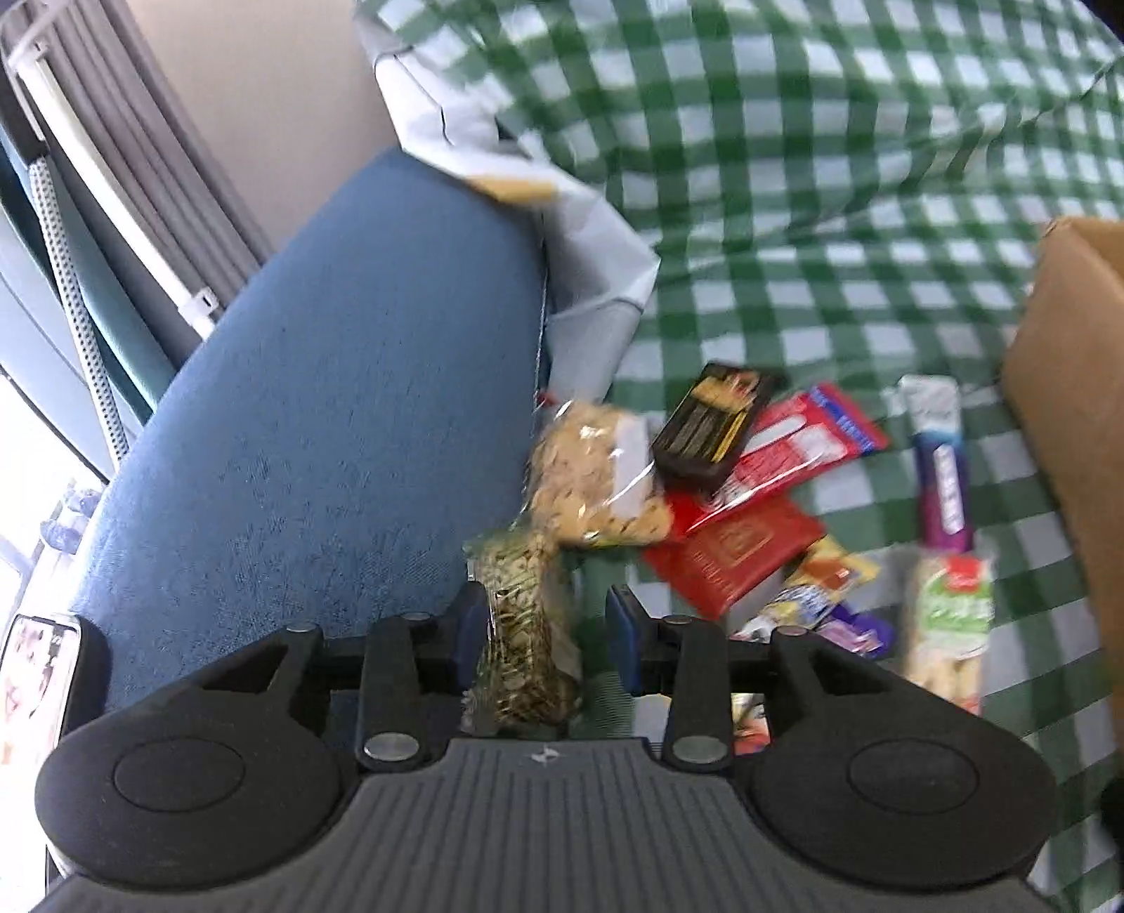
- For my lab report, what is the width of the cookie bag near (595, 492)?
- Best guess: 0.060 m.
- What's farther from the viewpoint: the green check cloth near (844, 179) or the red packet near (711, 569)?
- The green check cloth.
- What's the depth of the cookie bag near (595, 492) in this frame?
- The cookie bag near (595, 492) sits about 0.249 m away.
